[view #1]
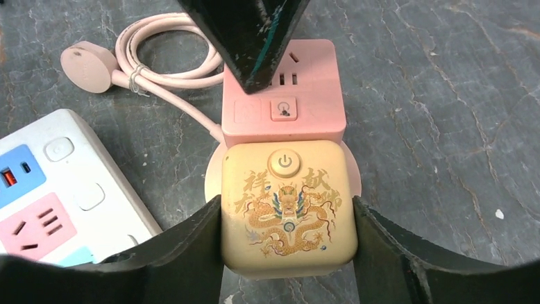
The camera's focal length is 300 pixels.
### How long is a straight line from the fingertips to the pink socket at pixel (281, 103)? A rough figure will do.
The separation between the fingertips and the pink socket at pixel (281, 103) measures 0.05 m.

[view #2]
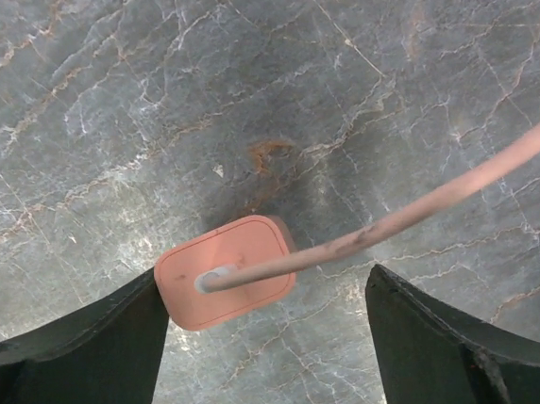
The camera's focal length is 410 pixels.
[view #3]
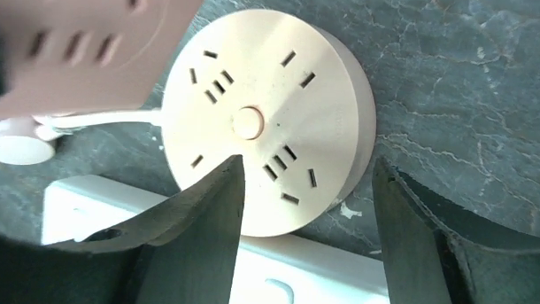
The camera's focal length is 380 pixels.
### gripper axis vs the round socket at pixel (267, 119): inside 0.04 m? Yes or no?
yes

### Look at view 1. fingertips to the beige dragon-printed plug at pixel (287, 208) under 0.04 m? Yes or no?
yes

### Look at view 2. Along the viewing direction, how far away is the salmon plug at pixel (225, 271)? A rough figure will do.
Looking through the camera, the salmon plug at pixel (225, 271) is about 0.13 m away.

